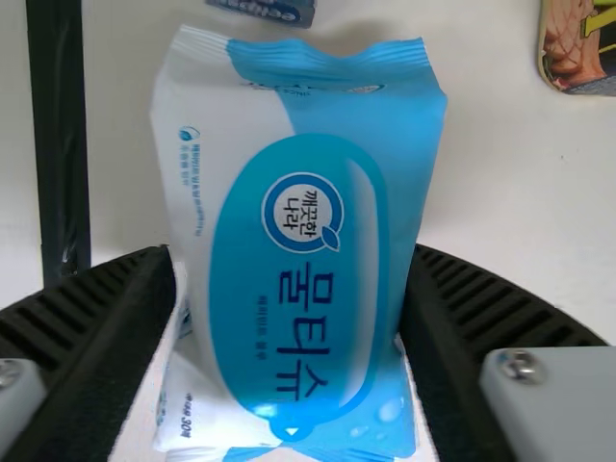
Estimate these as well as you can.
* **measured depth of the wet wipes pack @ (306, 250) (cm):** 8.7
* **distance from the surface at (57, 110) to the wet wipes pack @ (306, 250) (cm):** 11.7
* **point-to-point distance the surface at (47, 355)–the surface at (250, 384) (cm):** 4.4
* **distance camera to the surface at (57, 110) (cm):** 13.8
* **the surface at (47, 355) depth value (cm):** 7.0
* **farther object (the surface at (567, 342) | the surface at (250, 384)):** surface at (250, 384)
* **the surface at (17, 286) camera depth (cm):** 14.6
